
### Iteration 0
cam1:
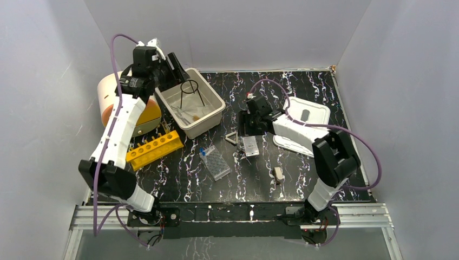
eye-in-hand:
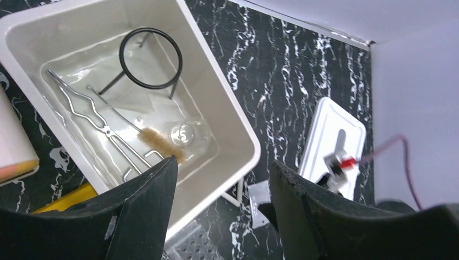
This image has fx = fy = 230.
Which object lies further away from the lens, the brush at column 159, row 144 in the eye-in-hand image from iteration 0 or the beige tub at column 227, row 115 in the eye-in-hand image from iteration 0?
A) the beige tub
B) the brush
B

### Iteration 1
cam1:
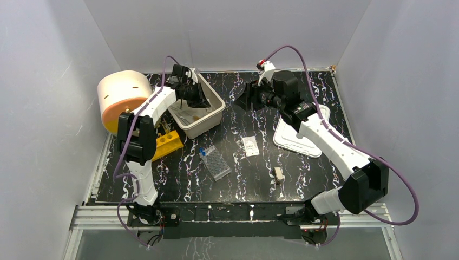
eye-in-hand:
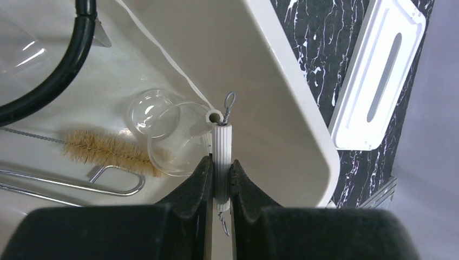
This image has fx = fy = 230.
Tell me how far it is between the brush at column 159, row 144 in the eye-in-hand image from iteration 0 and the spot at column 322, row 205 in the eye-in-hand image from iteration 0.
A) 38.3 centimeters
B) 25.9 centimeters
A
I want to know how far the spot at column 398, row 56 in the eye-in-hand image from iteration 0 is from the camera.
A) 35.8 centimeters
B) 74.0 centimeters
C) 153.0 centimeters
B
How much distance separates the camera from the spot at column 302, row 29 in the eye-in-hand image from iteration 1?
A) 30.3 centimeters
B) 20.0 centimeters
A
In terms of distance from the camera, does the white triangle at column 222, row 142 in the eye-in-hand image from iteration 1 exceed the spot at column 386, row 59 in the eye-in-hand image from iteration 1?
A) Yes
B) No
B
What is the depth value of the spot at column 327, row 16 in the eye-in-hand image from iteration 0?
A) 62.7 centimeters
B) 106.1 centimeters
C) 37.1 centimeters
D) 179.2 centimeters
A
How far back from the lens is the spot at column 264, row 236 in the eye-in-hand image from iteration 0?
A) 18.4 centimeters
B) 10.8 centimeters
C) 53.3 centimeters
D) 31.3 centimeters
C
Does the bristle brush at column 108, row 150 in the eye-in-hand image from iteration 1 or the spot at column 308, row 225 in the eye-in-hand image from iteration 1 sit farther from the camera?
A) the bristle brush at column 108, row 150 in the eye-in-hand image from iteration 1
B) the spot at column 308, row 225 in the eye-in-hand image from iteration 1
A
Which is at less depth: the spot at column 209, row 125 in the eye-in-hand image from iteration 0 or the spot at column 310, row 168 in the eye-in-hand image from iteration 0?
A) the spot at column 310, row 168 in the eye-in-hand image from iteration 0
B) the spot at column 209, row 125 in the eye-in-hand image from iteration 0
B
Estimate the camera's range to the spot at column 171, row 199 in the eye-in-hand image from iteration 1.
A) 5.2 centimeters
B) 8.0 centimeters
B
